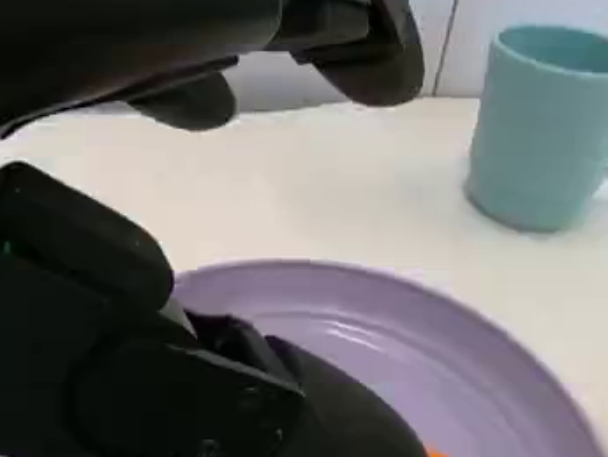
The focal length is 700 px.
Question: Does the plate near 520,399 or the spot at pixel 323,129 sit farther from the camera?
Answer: It would be the spot at pixel 323,129.

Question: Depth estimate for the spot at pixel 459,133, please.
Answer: Estimated at 0.509 meters.

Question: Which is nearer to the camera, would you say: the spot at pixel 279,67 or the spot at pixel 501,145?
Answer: The spot at pixel 501,145 is in front.

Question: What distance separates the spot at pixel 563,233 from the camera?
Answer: Close to 0.420 meters.

